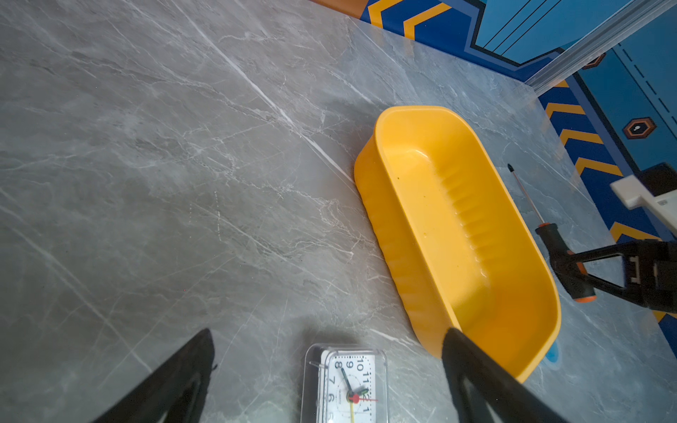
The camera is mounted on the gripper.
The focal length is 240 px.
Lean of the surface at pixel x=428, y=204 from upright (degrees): 90
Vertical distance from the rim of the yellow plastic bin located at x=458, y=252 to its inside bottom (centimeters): 6.4
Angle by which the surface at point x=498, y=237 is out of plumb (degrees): 5
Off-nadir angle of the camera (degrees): 34
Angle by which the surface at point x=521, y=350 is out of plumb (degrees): 6
